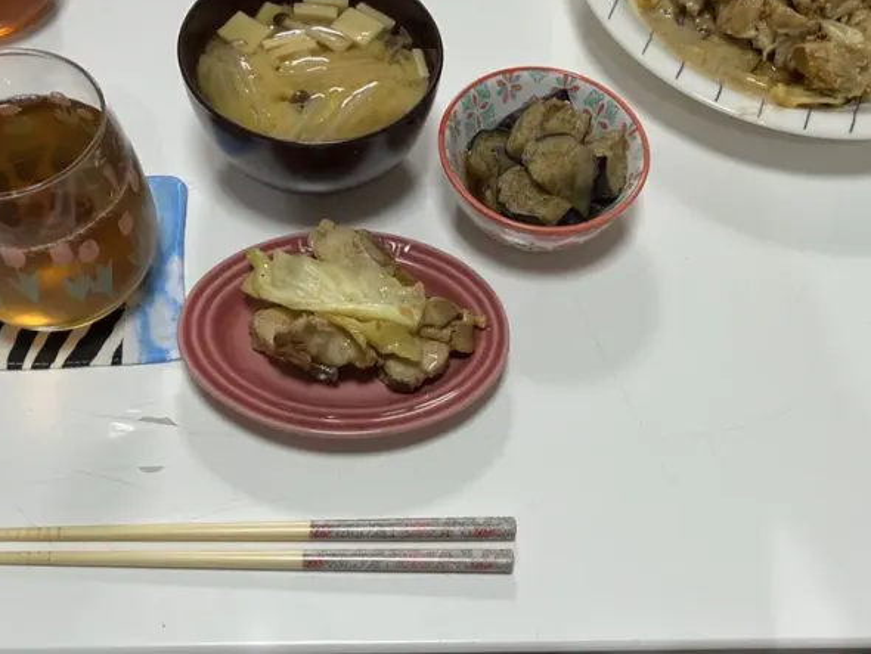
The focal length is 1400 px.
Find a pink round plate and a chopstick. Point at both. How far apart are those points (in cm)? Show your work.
Pink round plate: at (350, 396), depth ≈ 57.7 cm
Chopstick: at (254, 561), depth ≈ 53.9 cm
Gap across the image ≈ 6.7 cm
Depth gap = 57.7 - 53.9 = 3.8 cm
Total distance = √(gap across the image² + depth gap²) = √(6.7² + 3.8²) = 7.7 cm
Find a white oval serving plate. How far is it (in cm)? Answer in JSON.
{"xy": [820, 123], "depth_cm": 66.1}
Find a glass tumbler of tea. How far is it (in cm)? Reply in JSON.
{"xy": [28, 188], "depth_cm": 53.0}
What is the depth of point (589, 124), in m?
0.649
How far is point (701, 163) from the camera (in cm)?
69.5
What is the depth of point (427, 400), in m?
0.568
